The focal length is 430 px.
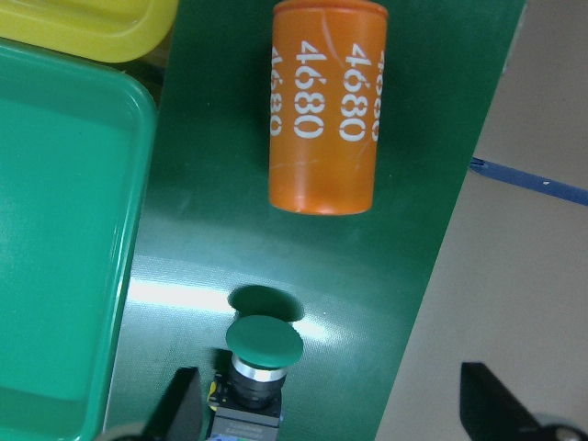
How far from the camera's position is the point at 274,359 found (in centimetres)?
20.0

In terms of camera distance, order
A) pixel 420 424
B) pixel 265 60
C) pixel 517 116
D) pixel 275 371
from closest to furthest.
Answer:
pixel 265 60
pixel 275 371
pixel 517 116
pixel 420 424

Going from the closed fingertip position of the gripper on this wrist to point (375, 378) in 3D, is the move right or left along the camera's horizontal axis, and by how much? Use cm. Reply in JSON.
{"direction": "right", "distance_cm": 3.0}

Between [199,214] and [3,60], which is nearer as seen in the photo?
[199,214]

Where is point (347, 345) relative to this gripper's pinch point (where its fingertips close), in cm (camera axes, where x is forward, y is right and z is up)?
(6.3, 1.5, -0.8)

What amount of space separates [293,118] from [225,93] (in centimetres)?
5.0

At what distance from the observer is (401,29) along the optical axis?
19.0cm

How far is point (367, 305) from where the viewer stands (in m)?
0.219

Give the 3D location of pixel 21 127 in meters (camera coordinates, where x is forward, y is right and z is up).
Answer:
(0.259, -0.167, 0.057)

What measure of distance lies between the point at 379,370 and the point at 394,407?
112mm

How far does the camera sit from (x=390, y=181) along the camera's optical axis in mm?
205

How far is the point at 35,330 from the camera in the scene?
0.290 metres

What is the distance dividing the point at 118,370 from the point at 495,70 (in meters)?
0.238

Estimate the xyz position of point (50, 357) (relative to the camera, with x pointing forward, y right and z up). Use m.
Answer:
(0.296, -0.170, -0.095)

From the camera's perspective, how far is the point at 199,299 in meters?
0.216

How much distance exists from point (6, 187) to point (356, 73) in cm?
23.5

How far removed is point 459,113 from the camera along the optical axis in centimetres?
19.9

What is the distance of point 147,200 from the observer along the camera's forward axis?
20.4cm

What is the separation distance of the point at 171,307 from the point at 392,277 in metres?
0.113

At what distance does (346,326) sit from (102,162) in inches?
7.04

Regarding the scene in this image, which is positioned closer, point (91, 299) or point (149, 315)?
point (149, 315)

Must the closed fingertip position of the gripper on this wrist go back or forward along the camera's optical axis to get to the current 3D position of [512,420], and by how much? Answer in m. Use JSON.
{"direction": "back", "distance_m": 0.050}

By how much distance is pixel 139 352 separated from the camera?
22.2cm

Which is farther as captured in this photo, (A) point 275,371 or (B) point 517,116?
(B) point 517,116

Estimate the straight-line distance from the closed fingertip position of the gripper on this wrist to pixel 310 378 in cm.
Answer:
7.2

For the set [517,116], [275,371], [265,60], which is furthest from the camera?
[517,116]

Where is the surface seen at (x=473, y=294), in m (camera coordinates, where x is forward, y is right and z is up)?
(0.299, 0.124, -0.052)
